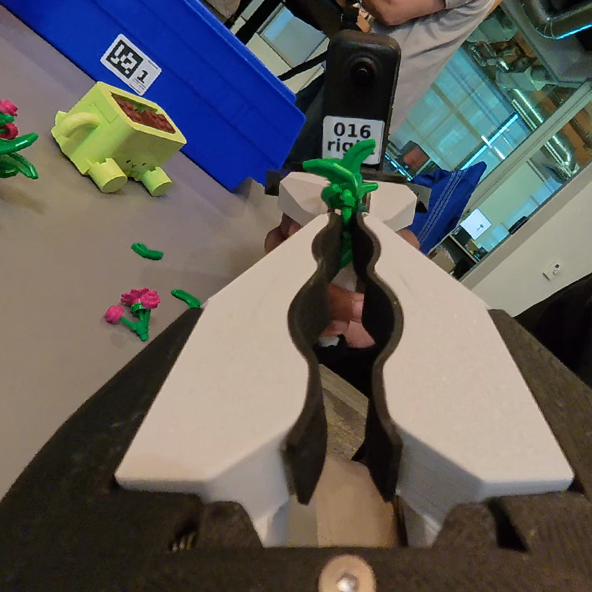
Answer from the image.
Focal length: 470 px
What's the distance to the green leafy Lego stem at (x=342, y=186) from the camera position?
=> 146 mm
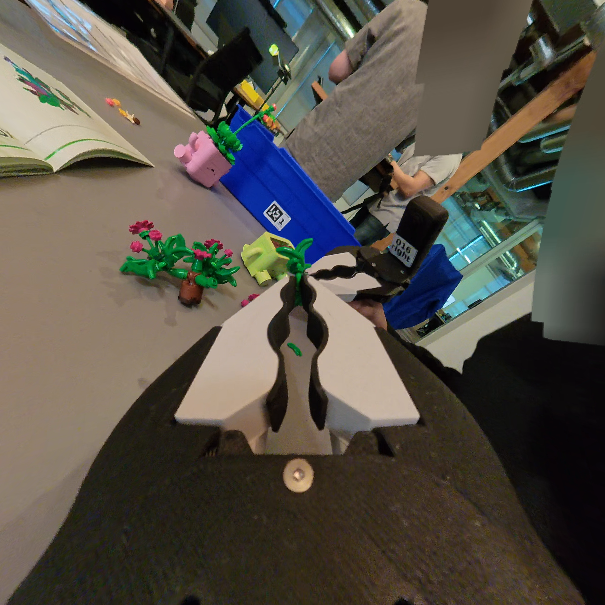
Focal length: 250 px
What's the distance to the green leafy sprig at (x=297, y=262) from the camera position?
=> 148 mm
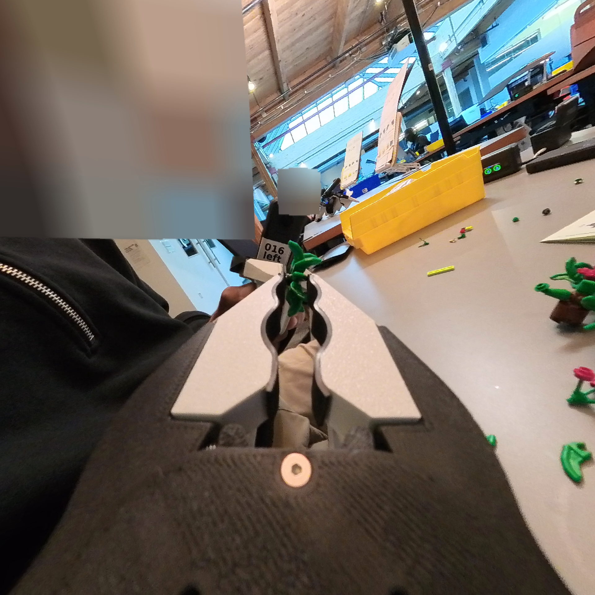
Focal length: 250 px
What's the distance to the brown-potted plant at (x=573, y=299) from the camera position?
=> 165 mm
